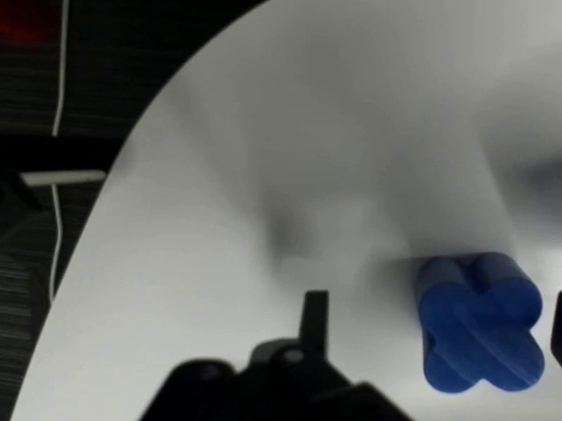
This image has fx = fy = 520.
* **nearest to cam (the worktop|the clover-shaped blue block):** The clover-shaped blue block
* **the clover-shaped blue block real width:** 4 cm
